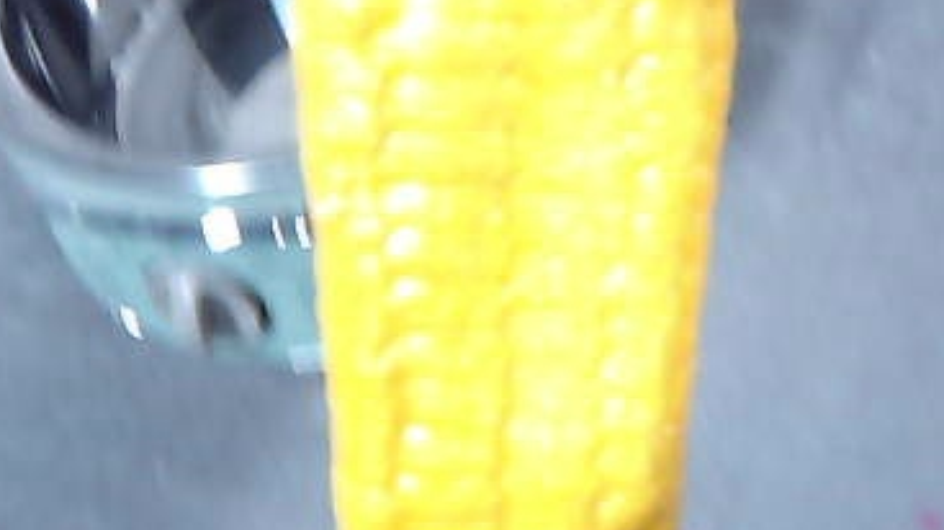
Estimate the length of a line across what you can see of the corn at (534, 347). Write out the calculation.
Physical size ≈ 3.1 cm
Endpoints: (325, 347), (695, 347)
Apparent size = 695 - 325 = 370 px
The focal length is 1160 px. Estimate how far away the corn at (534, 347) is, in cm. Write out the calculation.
Distance from the camera = focal length * physical size / apparent size = 1160 * 3.1 / 370 = 9.7 cm
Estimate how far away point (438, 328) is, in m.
0.093
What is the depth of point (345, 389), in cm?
9.7
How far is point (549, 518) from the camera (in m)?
0.099
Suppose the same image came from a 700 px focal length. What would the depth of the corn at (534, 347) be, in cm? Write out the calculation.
Distance from the camera = focal length * physical size / apparent size = 700 * 3.1 / 370 = 5.9 cm
